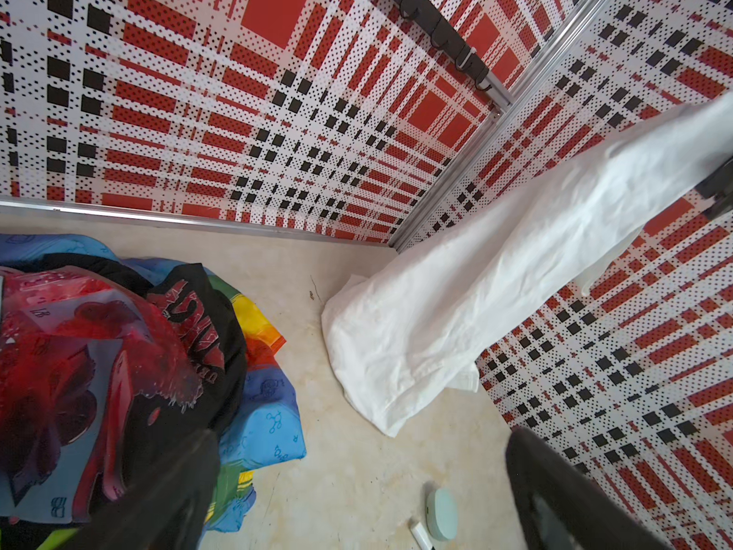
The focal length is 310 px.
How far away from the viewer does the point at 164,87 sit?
41.5 cm

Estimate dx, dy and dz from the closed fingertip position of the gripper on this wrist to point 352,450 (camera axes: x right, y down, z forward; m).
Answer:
(-0.019, 0.189, 0.359)

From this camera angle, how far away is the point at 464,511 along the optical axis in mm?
500

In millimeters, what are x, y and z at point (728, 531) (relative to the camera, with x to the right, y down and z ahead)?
(605, 401, 527)

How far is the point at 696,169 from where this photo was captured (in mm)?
334

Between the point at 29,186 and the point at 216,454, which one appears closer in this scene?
the point at 216,454

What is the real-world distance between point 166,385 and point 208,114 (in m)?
0.412

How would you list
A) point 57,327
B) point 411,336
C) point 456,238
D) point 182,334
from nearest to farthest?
point 57,327 → point 182,334 → point 456,238 → point 411,336

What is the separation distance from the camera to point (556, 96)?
2.265 feet

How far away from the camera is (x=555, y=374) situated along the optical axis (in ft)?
2.288

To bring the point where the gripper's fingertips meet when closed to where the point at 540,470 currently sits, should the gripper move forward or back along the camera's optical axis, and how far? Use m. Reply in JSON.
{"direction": "back", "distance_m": 0.018}

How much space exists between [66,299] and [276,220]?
1.657ft

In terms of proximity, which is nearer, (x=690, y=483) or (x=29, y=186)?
(x=29, y=186)

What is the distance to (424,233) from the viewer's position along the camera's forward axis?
3.036ft

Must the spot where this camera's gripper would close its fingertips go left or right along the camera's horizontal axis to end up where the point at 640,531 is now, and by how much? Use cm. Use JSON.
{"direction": "right", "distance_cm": 5.3}

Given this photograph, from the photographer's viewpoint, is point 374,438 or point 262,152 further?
point 262,152

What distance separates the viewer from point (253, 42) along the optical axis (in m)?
0.422

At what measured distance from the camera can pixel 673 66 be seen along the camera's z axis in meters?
0.563

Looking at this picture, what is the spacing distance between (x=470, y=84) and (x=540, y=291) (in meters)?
0.471

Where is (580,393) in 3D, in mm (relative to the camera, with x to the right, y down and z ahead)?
(455, 236, 667)

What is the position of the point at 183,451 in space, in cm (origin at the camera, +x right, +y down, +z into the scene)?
(-5.1, 4.6, 8.6)

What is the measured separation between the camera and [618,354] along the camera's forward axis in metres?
0.621

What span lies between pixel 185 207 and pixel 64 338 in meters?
0.417

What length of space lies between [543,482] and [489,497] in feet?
1.951

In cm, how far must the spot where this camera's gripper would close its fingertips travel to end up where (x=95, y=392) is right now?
21.0

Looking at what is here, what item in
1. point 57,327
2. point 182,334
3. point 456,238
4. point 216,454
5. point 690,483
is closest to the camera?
point 216,454

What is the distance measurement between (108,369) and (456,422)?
1.916 ft
